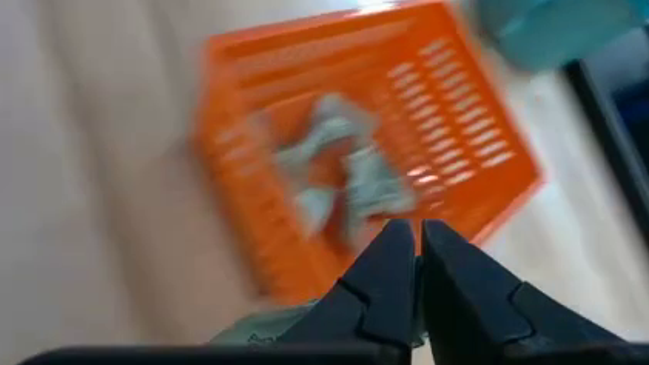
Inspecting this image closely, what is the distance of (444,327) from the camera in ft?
0.28

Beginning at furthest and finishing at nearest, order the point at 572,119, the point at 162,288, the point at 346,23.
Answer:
the point at 572,119 > the point at 346,23 > the point at 162,288

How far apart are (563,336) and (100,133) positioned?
0.18 m

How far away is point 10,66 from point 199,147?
70 mm

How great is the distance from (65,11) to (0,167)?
68 mm

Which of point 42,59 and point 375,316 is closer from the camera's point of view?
point 375,316

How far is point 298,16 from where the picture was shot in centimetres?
27.4

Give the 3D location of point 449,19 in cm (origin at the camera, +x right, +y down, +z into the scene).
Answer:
(6.6, -8.6, 25.6)

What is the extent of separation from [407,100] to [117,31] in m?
0.15

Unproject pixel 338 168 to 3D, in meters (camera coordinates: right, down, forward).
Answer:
(0.007, -0.007, 0.245)

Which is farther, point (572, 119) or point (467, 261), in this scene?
point (572, 119)

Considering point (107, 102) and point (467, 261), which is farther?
point (107, 102)

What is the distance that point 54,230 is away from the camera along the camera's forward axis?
17.8cm

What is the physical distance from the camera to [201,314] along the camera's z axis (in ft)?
0.64

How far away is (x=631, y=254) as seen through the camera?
1.286ft

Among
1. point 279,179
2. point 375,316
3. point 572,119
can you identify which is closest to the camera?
point 375,316

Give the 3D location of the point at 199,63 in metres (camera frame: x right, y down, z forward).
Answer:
(-0.055, -0.053, 0.229)

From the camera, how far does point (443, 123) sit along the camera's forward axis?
10.84 inches

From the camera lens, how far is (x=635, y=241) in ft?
1.33

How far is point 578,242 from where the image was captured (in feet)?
1.17

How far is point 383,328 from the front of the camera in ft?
0.20

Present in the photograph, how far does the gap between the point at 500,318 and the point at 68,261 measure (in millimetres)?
155

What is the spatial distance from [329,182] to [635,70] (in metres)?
3.04
